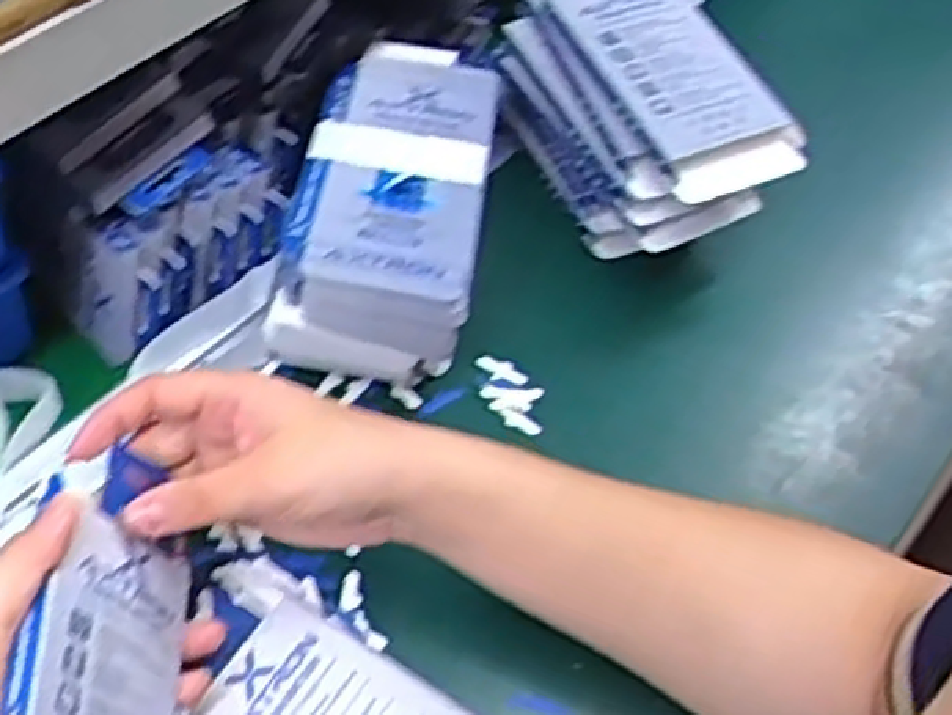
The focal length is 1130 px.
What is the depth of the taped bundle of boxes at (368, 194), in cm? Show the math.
Edge pixels: (413, 58), (359, 377)
True size ≈ 17.5 cm
Size in pixels = √((413 - 359)² + (377 - 58)²) = 324 px
Depth = focal length × true size / size in pixels = 1130 × 17.5 / 324 = 61.0 cm
